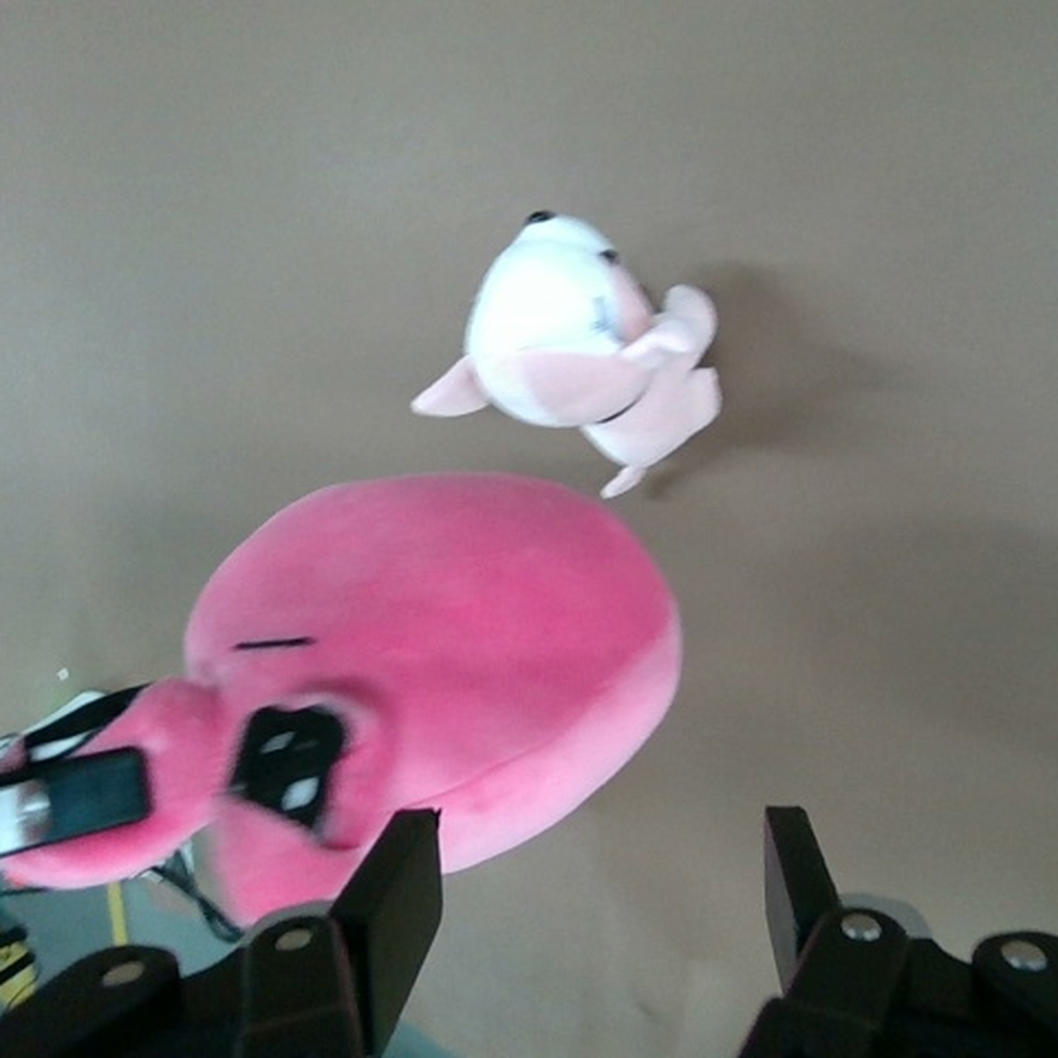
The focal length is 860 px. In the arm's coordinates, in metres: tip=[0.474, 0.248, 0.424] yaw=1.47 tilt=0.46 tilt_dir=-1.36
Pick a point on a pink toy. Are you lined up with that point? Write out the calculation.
Pink toy: at (481, 627)
Going straight down, the gripper lands at: (918, 472)
Gap right in the picture ≈ -0.085 m
Gap up in the picture ≈ 0.003 m
Picture right, in the arm's axes = (cos(yaw), sin(yaw)) = (cos(1.47), sin(1.47)) = (0.101, 0.995)
Picture up, in the arm's axes = (-sin(yaw), cos(yaw)) = (-0.995, 0.101)
Move = gap right × picture right + gap up × picture up = -0.085 × (0.101, 0.995) + 0.003 × (-0.995, 0.101) = (-0.012, -0.084) m
Goal = tip + move = (0.474, 0.248) + (-0.012, -0.084) = (0.462, 0.164) m
Distance to move = √((-0.012)² + (-0.084)²) = 0.085 m
Lined up (within 0.02 m)? 0.085 ≥ 0.02, so no
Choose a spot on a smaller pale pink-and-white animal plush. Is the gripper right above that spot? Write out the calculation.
Smaller pale pink-and-white animal plush: at (569, 347)
Going straight down, the gripper lands at: (918, 472)
Gap right in the picture ≈ -0.156 m
Gap up in the picture ≈ 0.083 m
Picture right, in the arm's axes = (cos(yaw), sin(yaw)) = (cos(1.47), sin(1.47)) = (0.101, 0.995)
Picture up, in the arm's axes = (-sin(yaw), cos(yaw)) = (-0.995, 0.101)
Move = gap right × picture right + gap up × picture up = -0.156 × (0.101, 0.995) + 0.083 × (-0.995, 0.101) = (-0.098, -0.147) m
Goal = tip + move = (0.474, 0.248) + (-0.098, -0.147) = (0.376, 0.101) m
Distance to move = √((-0.098)² + (-0.147)²) = 0.177 m
Lined up (within 0.02 m)? 0.177 ≥ 0.02, so no
